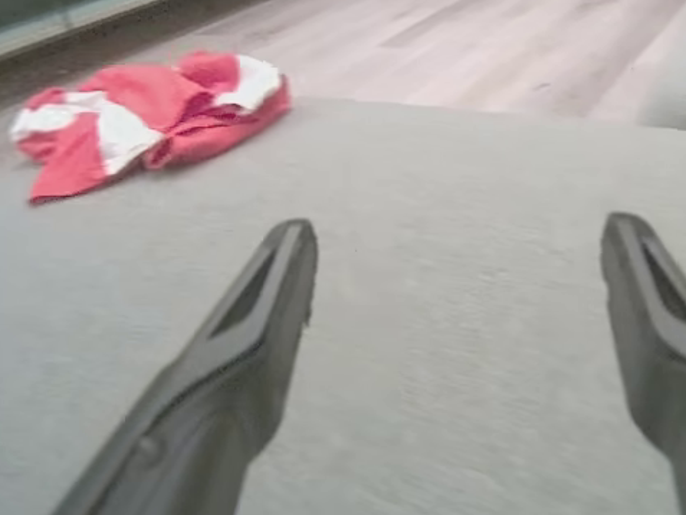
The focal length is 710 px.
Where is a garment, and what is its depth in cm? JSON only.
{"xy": [156, 115], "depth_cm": 52.0}
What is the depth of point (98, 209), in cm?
46.6
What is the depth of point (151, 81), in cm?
54.2
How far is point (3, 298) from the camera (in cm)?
39.2
